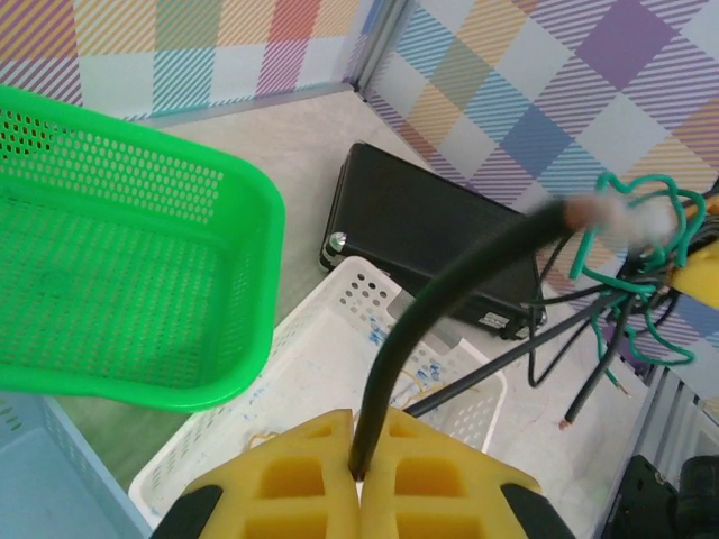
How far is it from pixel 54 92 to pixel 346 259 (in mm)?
384

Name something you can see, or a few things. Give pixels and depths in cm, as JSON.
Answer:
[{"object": "black box", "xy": [438, 230], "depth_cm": 57.0}]

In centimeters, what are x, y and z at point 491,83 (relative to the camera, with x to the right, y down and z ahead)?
(22.7, -30.7, 71.9)

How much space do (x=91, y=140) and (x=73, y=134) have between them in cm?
1.5

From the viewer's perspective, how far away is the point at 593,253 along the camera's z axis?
2.366 feet

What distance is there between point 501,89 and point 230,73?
427mm

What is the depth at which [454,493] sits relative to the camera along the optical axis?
0.068 meters

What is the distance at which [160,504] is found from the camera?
341 millimetres

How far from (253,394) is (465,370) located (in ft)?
0.718

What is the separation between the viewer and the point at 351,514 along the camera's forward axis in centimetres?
5.9

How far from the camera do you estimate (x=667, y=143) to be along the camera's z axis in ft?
1.966

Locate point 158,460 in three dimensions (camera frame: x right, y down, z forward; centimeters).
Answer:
(-12.7, 12.5, 28.7)

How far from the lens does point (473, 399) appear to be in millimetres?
455

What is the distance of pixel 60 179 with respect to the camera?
0.441m

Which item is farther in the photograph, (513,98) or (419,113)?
(419,113)

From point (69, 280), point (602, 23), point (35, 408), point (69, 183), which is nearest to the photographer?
point (35, 408)

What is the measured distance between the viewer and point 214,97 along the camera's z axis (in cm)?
66.8

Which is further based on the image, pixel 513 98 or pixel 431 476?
pixel 513 98
